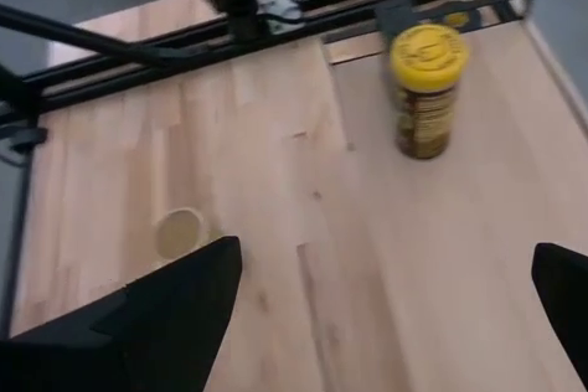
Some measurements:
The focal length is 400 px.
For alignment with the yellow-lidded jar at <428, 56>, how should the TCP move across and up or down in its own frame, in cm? right: 3.9 centimetres, up: 4.6 centimetres
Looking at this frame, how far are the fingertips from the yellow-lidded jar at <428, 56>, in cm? 18.7 centimetres
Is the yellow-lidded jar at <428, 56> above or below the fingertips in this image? above
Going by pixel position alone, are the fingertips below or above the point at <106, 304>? above
